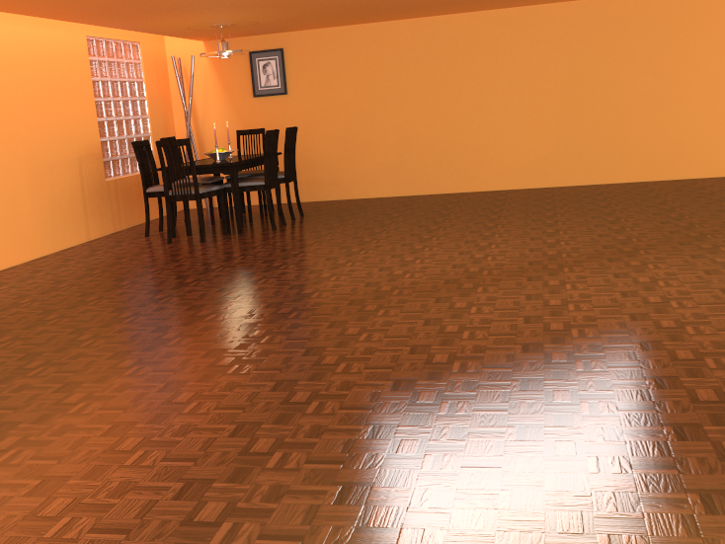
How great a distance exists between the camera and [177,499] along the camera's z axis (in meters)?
2.18

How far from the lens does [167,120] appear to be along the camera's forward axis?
909cm

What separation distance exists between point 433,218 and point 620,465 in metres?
4.94

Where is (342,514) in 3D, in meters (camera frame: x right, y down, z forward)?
(-0.05, 0.57, 2.03)

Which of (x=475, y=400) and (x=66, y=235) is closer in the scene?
(x=475, y=400)

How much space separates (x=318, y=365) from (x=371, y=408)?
543 mm

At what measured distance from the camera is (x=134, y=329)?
4.05m

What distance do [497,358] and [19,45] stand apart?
496 cm

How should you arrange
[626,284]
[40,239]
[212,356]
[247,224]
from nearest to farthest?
[212,356]
[626,284]
[40,239]
[247,224]

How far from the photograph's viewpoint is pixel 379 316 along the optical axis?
12.9ft

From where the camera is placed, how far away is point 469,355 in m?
3.23

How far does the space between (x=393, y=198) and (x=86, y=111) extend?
3040 millimetres

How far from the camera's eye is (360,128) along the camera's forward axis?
8.89 metres

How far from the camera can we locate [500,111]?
8.59 m

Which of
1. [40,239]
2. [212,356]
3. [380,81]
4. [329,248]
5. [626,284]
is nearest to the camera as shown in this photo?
[212,356]

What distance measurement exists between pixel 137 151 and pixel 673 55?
4.91 m

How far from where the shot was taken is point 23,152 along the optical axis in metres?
6.50

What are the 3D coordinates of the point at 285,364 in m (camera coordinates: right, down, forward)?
(-0.29, 0.35, 3.29)

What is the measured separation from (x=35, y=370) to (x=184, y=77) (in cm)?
619

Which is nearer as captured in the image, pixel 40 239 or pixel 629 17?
pixel 40 239

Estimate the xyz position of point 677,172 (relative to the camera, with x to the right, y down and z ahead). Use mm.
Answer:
(2961, -937, 8397)

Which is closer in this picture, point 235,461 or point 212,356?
point 235,461

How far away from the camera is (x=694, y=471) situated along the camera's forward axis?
7.01ft
